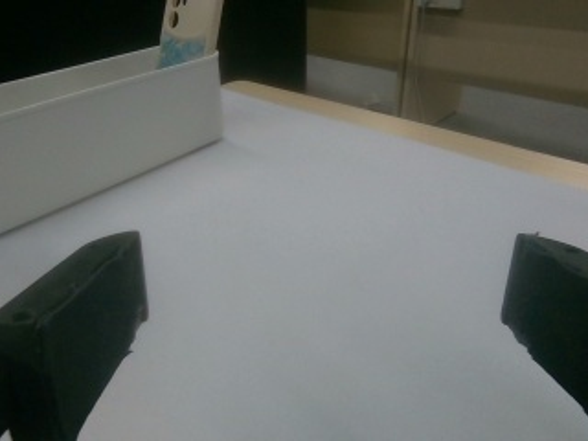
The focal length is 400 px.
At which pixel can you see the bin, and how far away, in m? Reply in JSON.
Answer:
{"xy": [72, 127], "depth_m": 0.329}

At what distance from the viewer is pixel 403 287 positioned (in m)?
0.26

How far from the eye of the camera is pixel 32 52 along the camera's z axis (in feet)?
2.69

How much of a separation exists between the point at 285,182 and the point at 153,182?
0.424 ft

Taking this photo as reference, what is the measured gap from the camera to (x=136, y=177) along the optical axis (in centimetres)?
39.5

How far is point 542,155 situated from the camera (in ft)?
1.43

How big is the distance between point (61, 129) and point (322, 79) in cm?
207.0

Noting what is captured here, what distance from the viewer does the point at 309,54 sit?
6.866 ft

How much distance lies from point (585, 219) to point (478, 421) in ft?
0.67

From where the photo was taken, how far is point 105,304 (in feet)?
0.24

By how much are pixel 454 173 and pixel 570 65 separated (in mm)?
1335

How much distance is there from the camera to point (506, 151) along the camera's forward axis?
0.45 meters

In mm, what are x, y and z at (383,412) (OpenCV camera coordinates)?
(43, 92, 192)

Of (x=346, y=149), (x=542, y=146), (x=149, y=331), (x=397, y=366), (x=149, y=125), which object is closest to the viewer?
(x=397, y=366)

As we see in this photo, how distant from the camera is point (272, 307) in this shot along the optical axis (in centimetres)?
25.0

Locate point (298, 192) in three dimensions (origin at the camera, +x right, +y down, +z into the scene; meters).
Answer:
(0.004, -0.026, 0.360)

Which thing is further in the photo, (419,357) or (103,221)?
(103,221)

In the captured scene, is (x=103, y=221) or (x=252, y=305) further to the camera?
(x=103, y=221)
